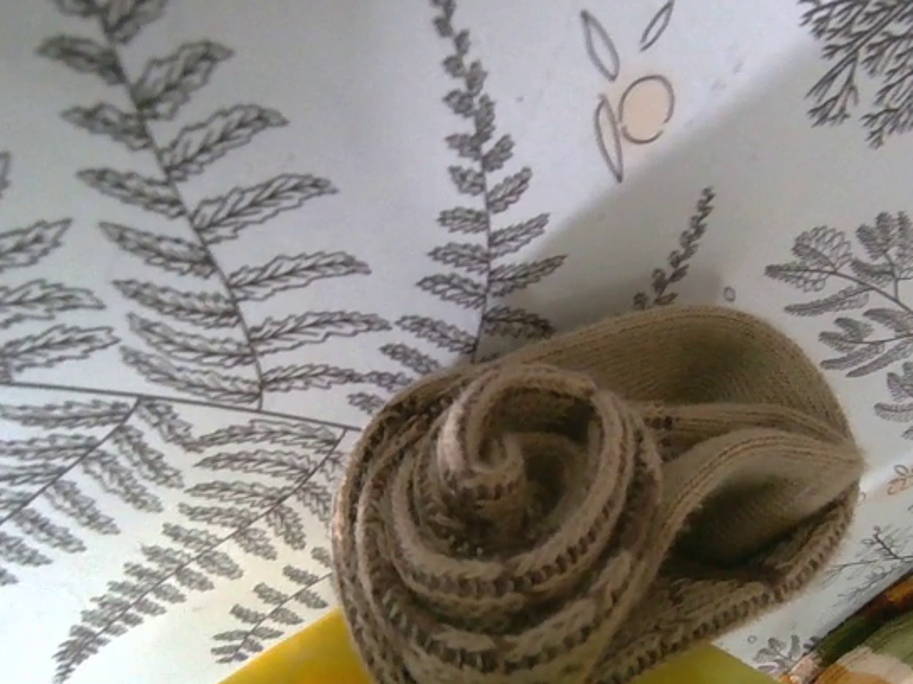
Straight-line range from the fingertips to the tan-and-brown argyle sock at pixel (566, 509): 3.3 centimeters.
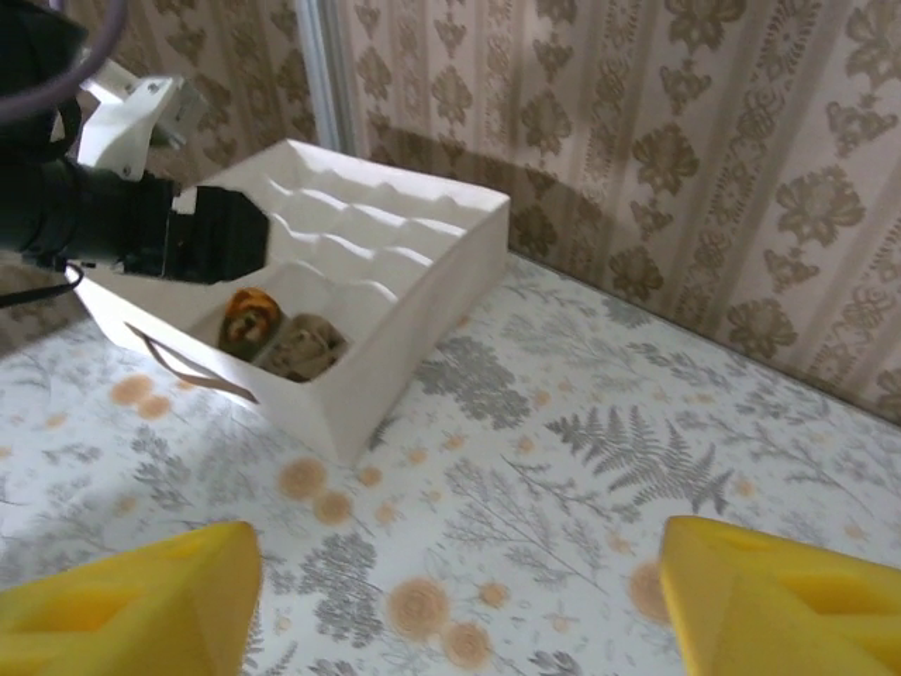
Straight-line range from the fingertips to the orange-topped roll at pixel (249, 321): 40.9 centimeters.
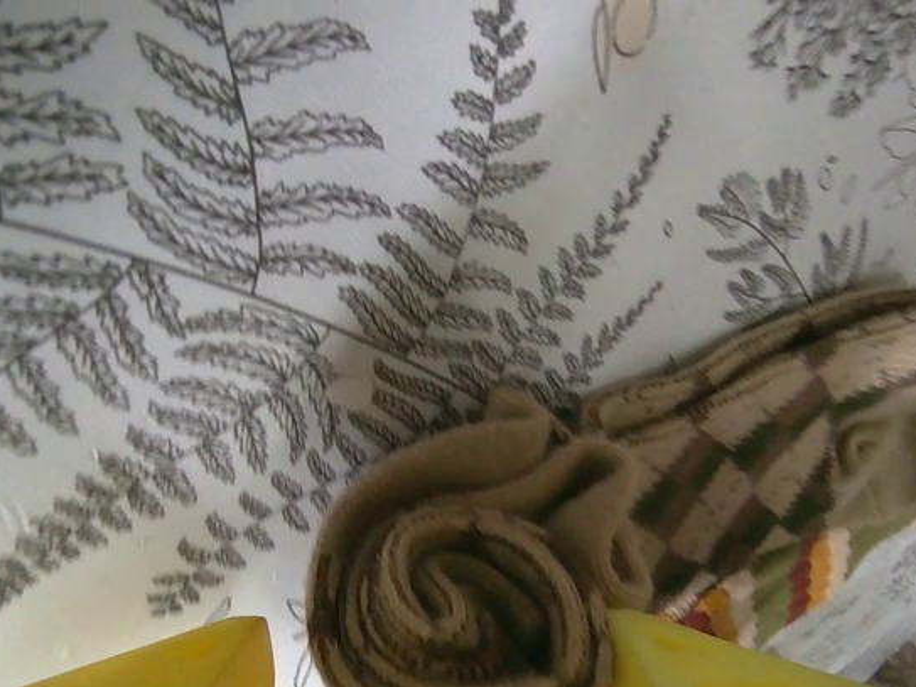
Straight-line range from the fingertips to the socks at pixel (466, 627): 1.1 centimeters.
